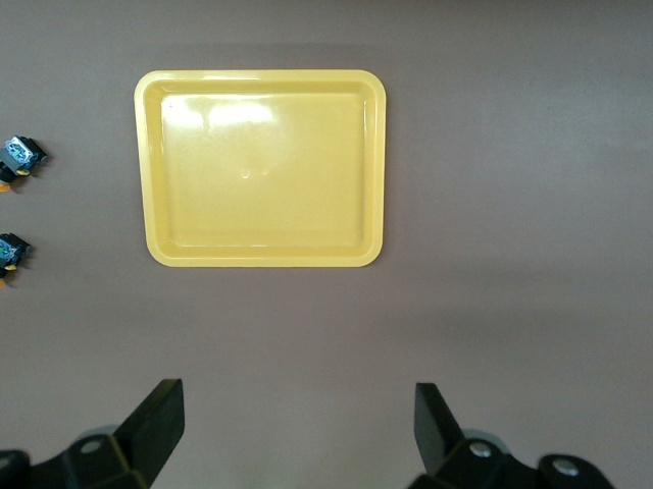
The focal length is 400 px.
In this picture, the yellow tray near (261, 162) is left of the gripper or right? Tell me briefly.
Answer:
Left, no doubt.
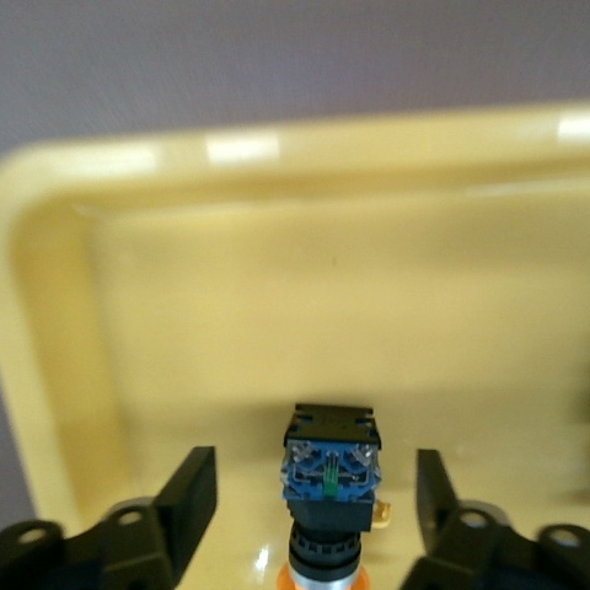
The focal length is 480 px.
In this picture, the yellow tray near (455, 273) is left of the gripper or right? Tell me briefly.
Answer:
Right, no doubt.
